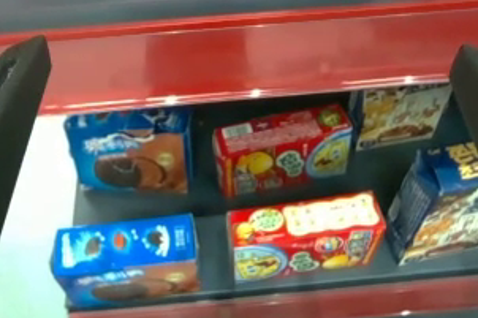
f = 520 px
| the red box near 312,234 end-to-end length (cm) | 14.4 |
